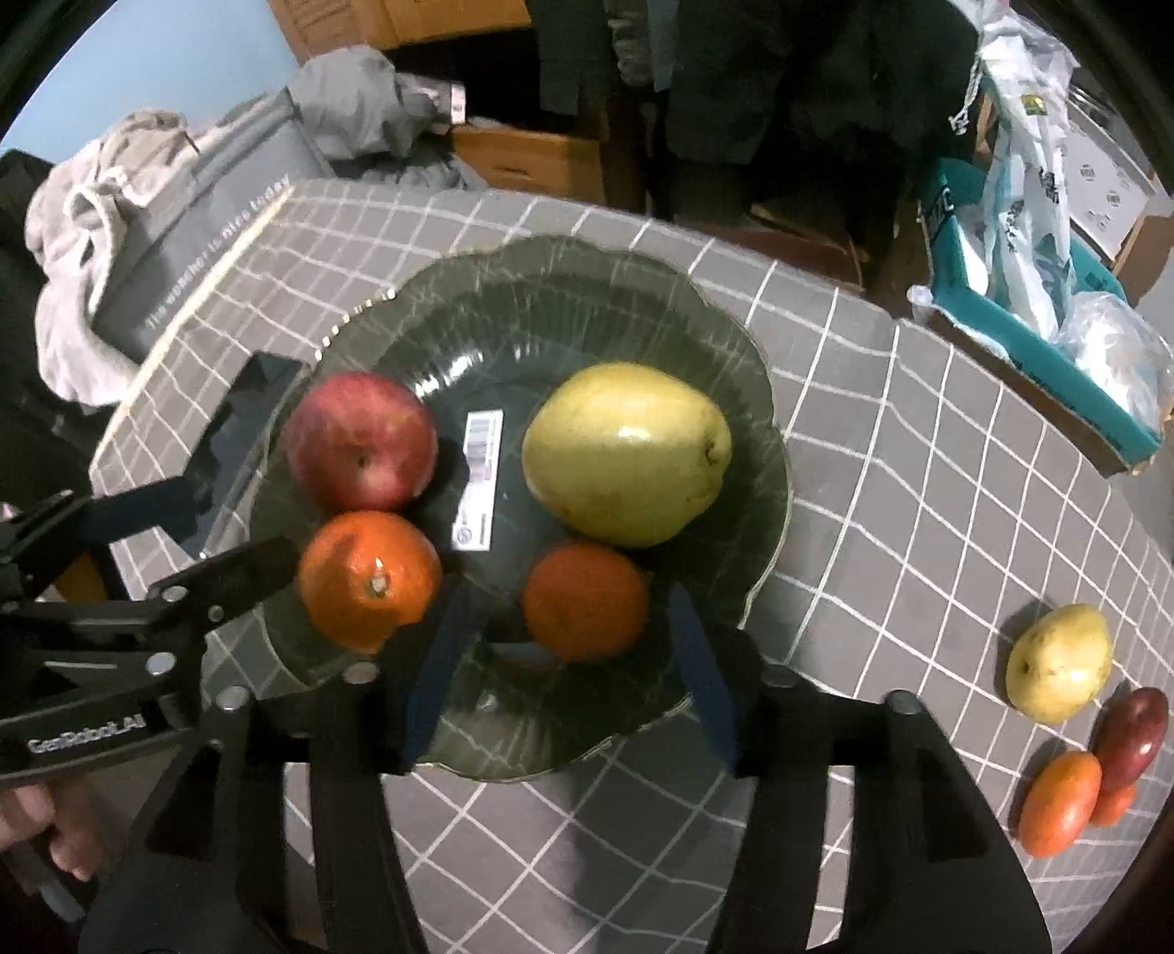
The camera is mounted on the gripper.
- If the smaller orange at (585, 600) slid into the red apple, which way would the red apple get knocked from the camera's view, right or left?
a) right b) left
- b) left
- If a detector's box for the smaller orange at (585, 600) landed squarely on the red apple, is the box displaced to the right or left of where it belongs?
a) right b) left
- b) left
